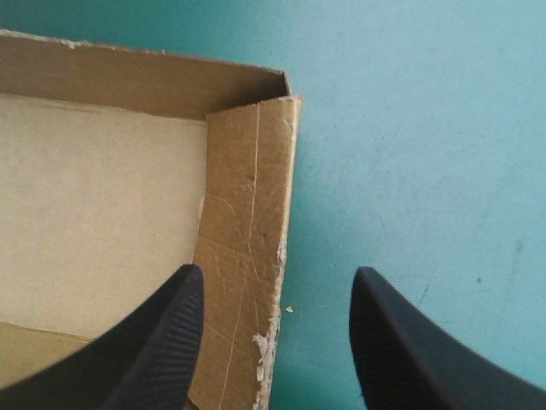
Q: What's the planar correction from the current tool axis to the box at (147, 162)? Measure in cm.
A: Left: 9.3 centimetres and down: 2.1 centimetres.
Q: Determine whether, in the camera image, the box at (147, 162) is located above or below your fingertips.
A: Above.
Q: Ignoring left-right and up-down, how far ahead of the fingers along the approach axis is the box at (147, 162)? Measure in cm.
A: 19.1 centimetres.
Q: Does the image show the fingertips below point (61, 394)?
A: No.
